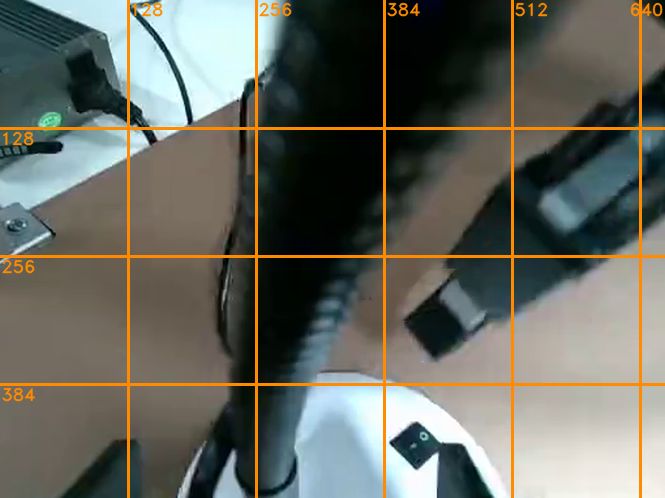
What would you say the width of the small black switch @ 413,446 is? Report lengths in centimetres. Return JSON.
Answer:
{"result_cm": 1.7}
